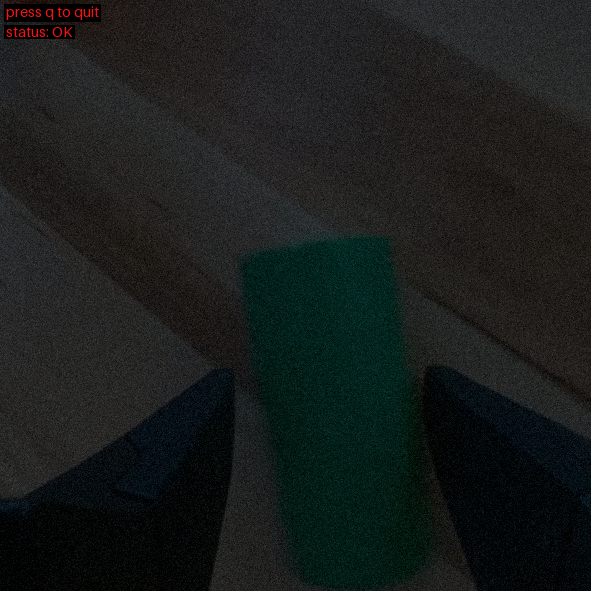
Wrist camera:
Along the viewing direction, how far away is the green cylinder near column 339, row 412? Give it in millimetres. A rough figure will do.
99 millimeters.
